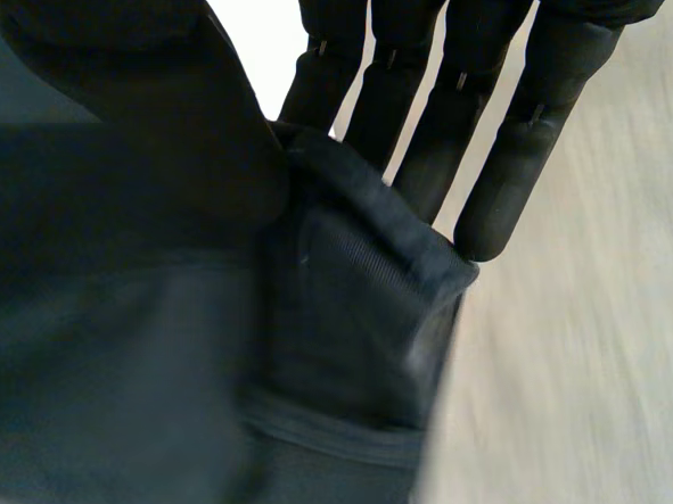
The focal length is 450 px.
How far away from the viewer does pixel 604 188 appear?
0.548 m

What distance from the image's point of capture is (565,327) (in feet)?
1.828

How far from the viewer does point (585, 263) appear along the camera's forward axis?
552 millimetres

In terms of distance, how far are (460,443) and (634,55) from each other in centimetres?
54.3

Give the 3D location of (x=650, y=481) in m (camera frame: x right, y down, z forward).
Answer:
(0.364, 0.266, 0.513)

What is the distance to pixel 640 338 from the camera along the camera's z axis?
0.524m

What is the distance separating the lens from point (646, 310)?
0.523 metres

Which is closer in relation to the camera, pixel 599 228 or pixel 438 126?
pixel 438 126

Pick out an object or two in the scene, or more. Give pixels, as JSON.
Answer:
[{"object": "garment", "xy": [325, 354]}]

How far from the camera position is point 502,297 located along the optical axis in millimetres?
588

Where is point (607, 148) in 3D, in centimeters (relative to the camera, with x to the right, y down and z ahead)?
(33.8, -12.9, 54.9)

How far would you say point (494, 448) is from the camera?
22.91 inches

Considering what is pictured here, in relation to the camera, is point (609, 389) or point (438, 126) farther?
point (609, 389)

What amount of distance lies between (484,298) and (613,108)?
287 mm

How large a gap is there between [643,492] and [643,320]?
19.8 centimetres

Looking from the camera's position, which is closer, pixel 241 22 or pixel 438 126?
pixel 438 126

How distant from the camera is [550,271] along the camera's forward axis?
56.7cm
